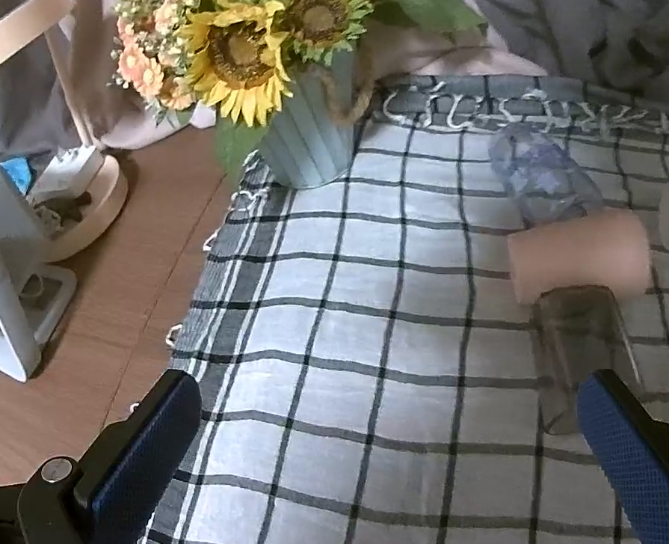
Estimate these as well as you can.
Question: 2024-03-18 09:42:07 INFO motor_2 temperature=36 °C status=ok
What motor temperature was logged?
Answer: The logged motor temperature was 36 °C.

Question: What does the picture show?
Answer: Two gripper fingers reach over a black-and-white checked cloth with a few cup-like items lying on it and a container of sunflowers at the back.

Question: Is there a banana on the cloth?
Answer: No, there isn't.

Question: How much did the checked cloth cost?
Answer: Can't tell from the photo.

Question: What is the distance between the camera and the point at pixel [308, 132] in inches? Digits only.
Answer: 16.3

